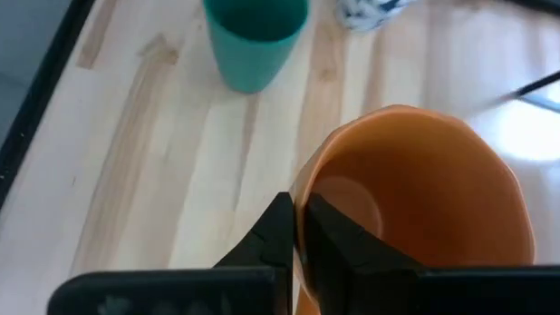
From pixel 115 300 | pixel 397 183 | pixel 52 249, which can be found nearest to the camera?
pixel 115 300

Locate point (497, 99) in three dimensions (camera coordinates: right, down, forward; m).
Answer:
(0.263, -0.070, 0.355)

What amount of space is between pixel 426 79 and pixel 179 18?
0.28m

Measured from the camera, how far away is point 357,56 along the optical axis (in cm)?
33.4

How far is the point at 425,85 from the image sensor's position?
34.1cm

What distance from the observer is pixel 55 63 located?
27.3cm

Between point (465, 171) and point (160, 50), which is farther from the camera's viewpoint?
point (160, 50)

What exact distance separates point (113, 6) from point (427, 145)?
32.7 centimetres

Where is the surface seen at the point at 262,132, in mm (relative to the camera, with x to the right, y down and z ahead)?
(-18, -25, 292)

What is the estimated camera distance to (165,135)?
274 mm

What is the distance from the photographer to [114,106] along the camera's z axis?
10.74 inches

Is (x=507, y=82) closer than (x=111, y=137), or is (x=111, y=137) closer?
(x=111, y=137)

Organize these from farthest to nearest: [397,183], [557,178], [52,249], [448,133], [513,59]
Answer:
[513,59] > [557,178] > [52,249] > [397,183] > [448,133]

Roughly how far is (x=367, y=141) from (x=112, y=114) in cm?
24.2

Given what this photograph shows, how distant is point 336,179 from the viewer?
15.1 centimetres

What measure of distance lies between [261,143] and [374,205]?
0.508 ft

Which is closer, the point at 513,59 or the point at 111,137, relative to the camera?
the point at 111,137

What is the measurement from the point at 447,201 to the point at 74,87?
0.31 m

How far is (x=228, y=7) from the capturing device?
0.24 m

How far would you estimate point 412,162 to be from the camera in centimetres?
13.5

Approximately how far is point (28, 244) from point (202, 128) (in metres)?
0.17

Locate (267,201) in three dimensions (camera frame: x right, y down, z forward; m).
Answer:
(-0.011, 0.041, 0.276)

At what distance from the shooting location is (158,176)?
0.866ft
